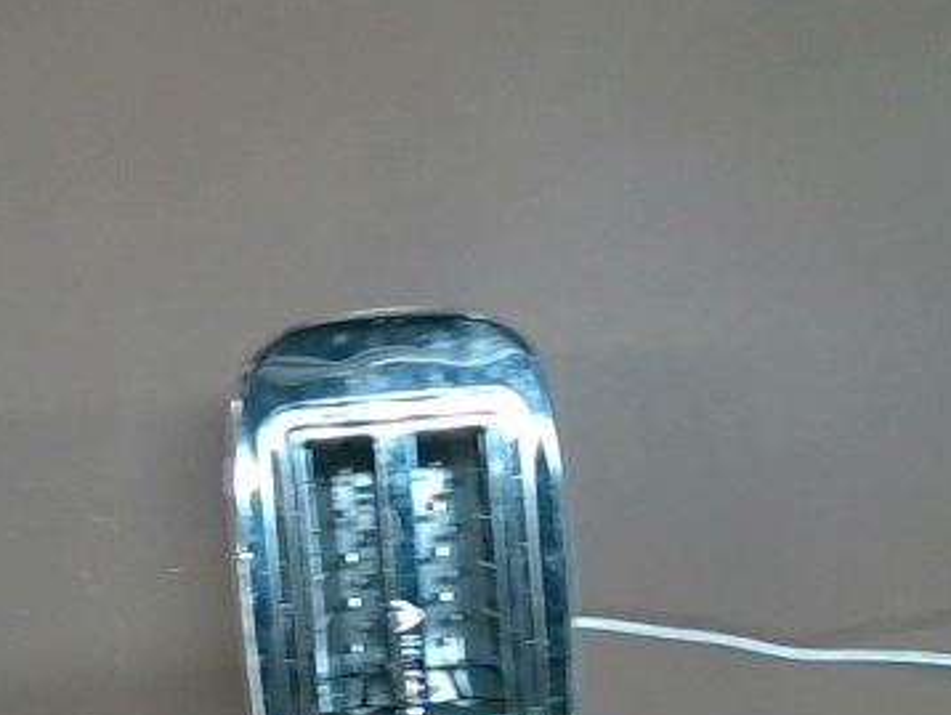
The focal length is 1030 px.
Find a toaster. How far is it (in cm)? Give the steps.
Location: (405, 575)
Edge pixels: (237, 591), (568, 561)
Size in pixels = √((568 - 237)² + (591 - 561)²) = 332 px
Real size ≈ 15.4 cm
Distance = focal length × real size / size in pixels = 1030 × 15.4 / 332 = 47.8 cm
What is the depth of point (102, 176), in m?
0.654
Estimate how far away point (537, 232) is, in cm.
65.2
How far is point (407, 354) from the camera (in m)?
0.472
